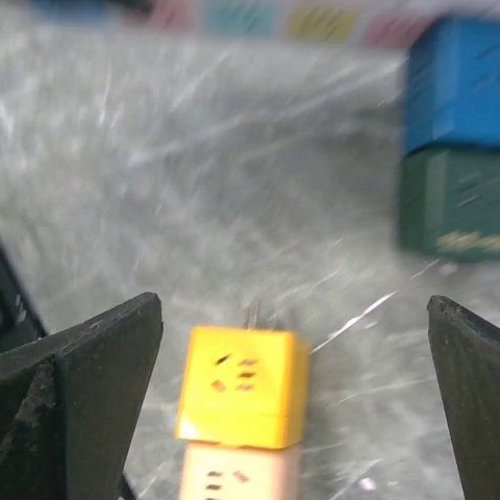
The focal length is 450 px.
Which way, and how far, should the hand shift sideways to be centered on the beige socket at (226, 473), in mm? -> Around 38 millimeters to the left.
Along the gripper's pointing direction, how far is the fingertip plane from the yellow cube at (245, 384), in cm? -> 1.6 centimeters from the fingertips.
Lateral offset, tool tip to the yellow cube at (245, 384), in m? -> About 0.028 meters to the left, I think.
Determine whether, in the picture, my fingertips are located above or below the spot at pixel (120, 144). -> The fingertips appear below the spot at pixel (120, 144) in the picture.
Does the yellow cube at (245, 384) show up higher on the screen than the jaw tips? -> No.
